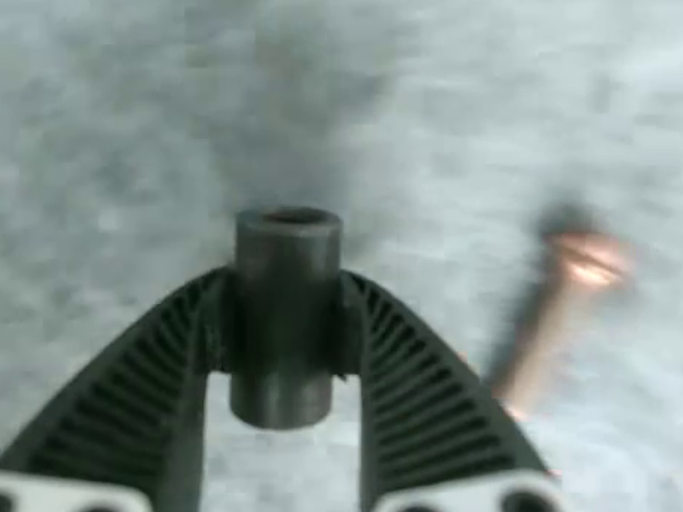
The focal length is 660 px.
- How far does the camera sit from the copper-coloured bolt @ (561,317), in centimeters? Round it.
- 16 cm from the camera.
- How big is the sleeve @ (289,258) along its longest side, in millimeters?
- It measures roughly 39 mm.
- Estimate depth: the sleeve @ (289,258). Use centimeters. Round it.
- The camera is 11 cm from the sleeve @ (289,258).
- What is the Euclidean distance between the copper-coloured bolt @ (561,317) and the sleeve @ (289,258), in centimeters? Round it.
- Approximately 8 cm.
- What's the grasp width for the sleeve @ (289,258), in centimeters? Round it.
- Best guess: 2 cm.
